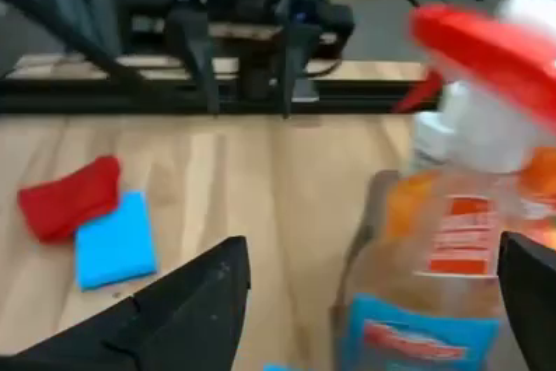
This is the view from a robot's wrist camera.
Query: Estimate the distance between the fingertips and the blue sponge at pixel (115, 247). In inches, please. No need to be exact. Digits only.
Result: 15
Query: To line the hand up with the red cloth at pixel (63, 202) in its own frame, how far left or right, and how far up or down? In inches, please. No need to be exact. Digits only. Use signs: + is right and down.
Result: [-11, 5]
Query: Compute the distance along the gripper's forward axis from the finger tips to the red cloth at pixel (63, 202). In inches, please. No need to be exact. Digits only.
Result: 12
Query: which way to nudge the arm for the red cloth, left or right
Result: left
